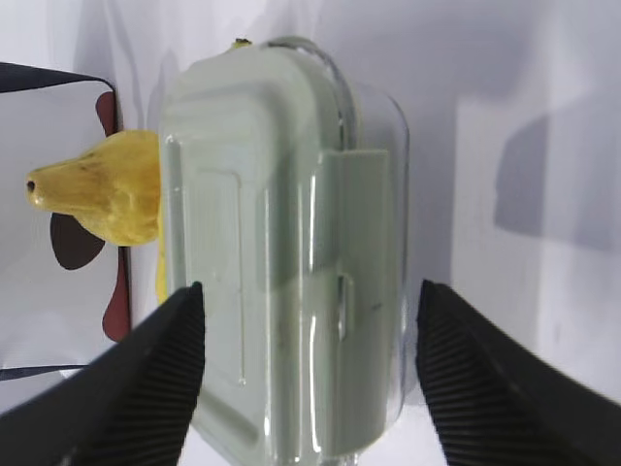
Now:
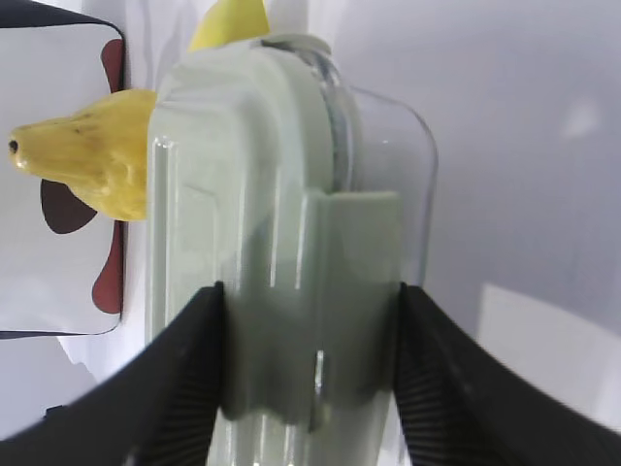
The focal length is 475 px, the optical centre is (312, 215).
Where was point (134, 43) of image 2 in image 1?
[124, 94]
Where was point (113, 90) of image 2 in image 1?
[109, 134]
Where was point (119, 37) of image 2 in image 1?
[111, 90]
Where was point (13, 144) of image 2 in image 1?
[30, 184]
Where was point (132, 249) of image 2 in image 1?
[136, 278]
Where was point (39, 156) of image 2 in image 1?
[52, 192]
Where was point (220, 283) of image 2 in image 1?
moved
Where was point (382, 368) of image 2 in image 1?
moved
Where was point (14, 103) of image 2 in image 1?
[21, 155]
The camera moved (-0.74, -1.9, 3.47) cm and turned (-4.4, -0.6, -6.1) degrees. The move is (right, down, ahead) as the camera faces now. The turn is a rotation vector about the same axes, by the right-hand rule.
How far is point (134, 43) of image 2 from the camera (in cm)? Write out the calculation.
Same point in image 1: (124, 94)
Lens distortion: small
Corrected for the turn = (124, 94) rotated by (4.4, 0.6, 6.1) degrees = (141, 35)
Disparity in y = 35 - 43 = -8 px, too small to triangulate
Depth by eye ≈ 33.1 cm
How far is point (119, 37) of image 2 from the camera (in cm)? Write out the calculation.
Same point in image 1: (111, 90)
Lens distortion: small
Corrected for the turn = (111, 90) rotated by (4.4, 0.6, 6.1) degrees = (128, 30)
Disparity in x = 128 - 119 = 9 px, too small to triangulate
Depth by eye ≈ 34.1 cm
